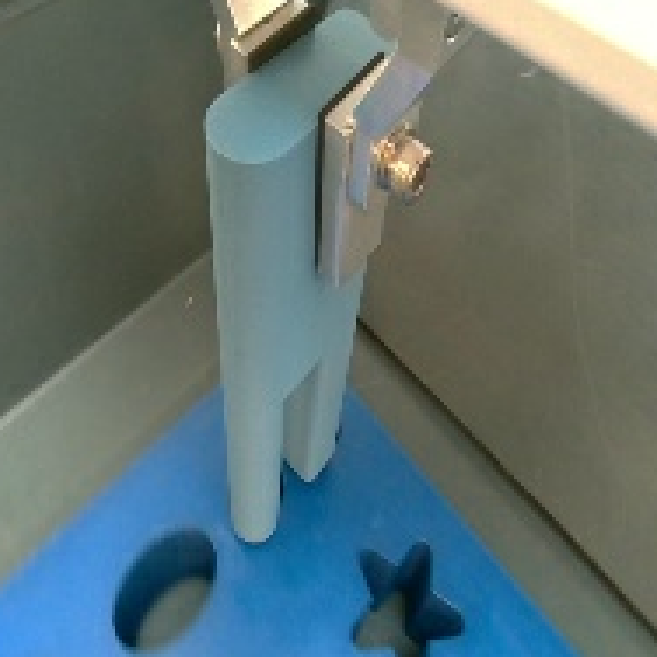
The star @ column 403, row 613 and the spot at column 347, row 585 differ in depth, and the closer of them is the spot at column 347, row 585.
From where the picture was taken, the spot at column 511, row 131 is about 12 in away.
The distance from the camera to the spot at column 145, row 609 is 10 in.
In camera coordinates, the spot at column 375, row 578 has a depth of 10 in.
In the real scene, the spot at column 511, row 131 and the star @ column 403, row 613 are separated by 8 in, point to point.
